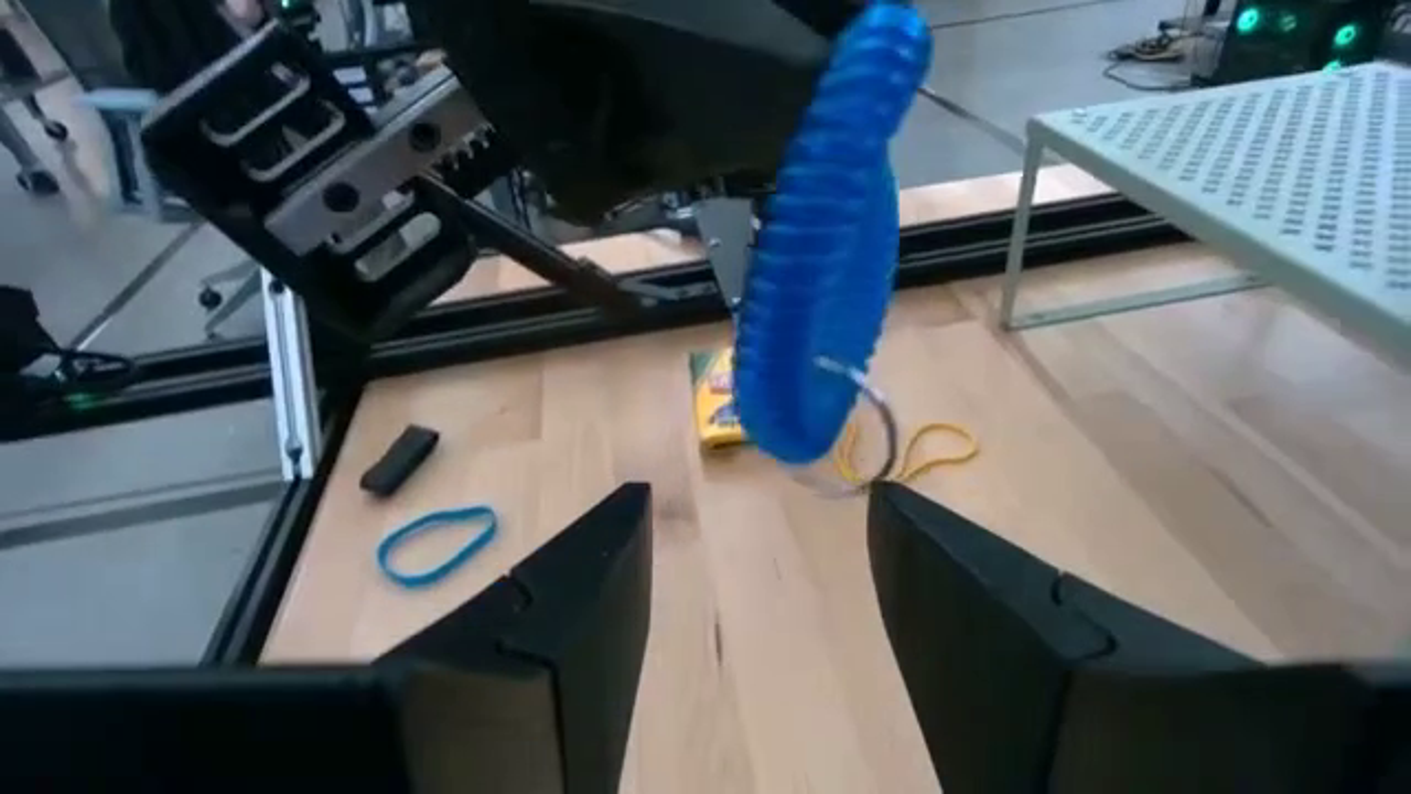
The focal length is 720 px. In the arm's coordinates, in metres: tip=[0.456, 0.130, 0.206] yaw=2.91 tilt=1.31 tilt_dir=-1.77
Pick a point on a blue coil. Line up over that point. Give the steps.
Blue coil: at (821, 243)
Going straight down, the gripper lands at: (771, 515)
Error right in the picture ≈ 0.010 m
Error up in the picture ≈ 0.002 m
Picture right, in the arm's axes = (cos(yaw), sin(yaw)) = (cos(2.91), sin(2.91)) = (-0.973, 0.230)
Picture up, in the arm's axes = (-sin(yaw), cos(yaw)) = (-0.230, -0.973)
Move = error right × picture right + error up × picture up = 0.010 × (-0.973, 0.230) + 0.002 × (-0.230, -0.973) = (-0.010, 0.000) m
Target = tip + move = (0.456, 0.130) + (-0.010, 0.000) = (0.446, 0.130) m
Length of the move = √((-0.010)² + 0.000²) = 0.010 m
Lined up already (within 0.02 m)? 0.010 < 0.02, so yes
